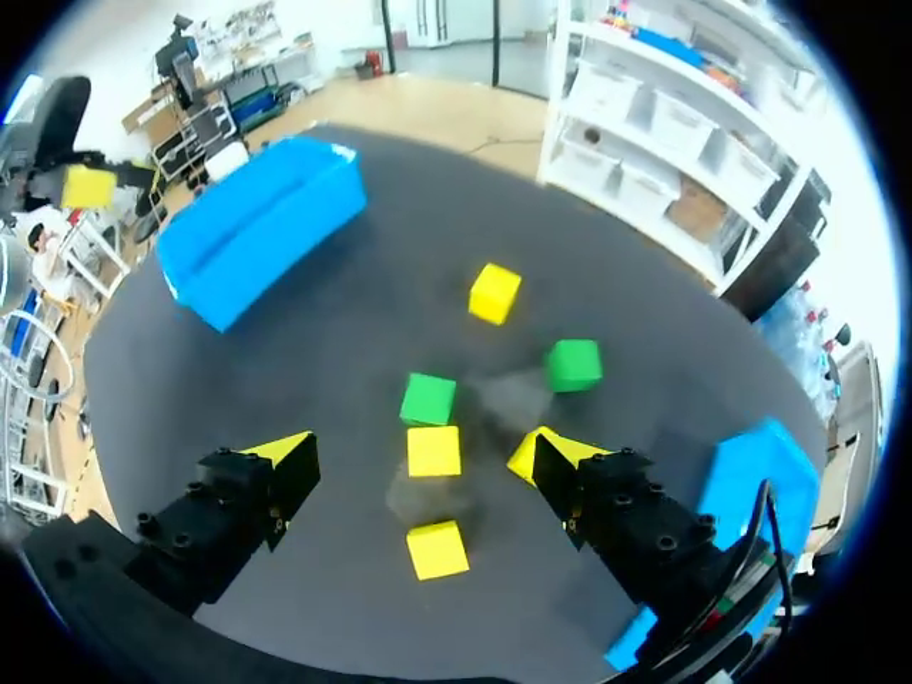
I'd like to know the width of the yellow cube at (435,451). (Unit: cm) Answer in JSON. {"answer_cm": 3.1}
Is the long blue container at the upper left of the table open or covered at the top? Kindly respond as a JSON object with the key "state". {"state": "open"}
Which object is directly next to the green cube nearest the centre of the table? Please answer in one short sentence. A yellow cube is directly next to it.
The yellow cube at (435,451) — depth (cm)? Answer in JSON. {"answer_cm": 16.7}
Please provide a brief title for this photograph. Robot Workspace Viewed From Above
